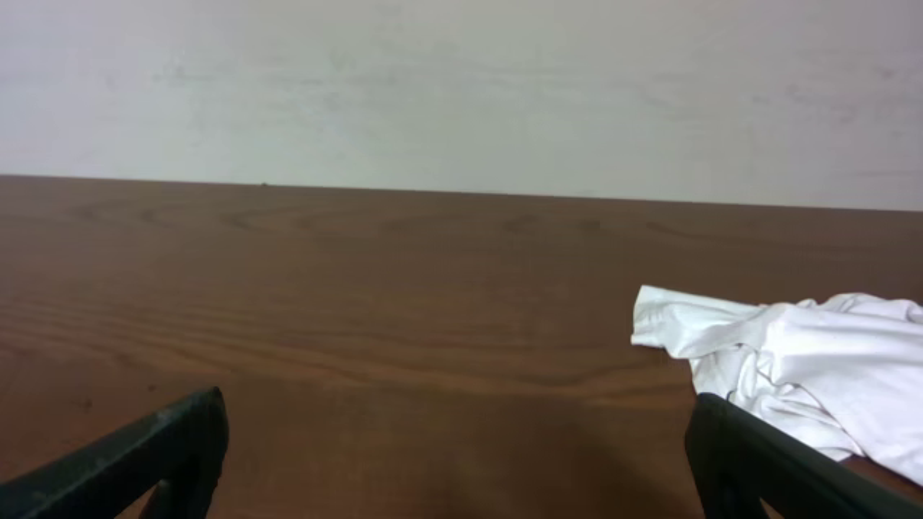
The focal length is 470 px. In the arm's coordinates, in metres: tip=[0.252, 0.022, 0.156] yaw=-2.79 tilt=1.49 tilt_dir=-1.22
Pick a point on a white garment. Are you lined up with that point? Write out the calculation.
White garment: at (815, 365)
Spot straight below the gripper: below the image
Gap right in the image ≈ 0.229 m
Gap up in the image ≈ 0.168 m
Image right, in the arm's axes = (cos(yaw), sin(yaw)) = (cos(-2.79), sin(-2.79)) = (-0.939, -0.344)
Image up, in the arm's axes = (-sin(yaw), cos(yaw)) = (0.344, -0.939)
Move = gap right × image right + gap up × image up = 0.229 × (-0.939, -0.344) + 0.168 × (0.344, -0.939) = (-0.157, -0.237) m
New position = tip + move = (0.252, 0.022) + (-0.157, -0.237) = (0.095, -0.215) m
Distance to move = √((-0.157)² + (-0.237)²) = 0.284 m
Lined up (within 0.02 m)? 0.284 ≥ 0.02, so no
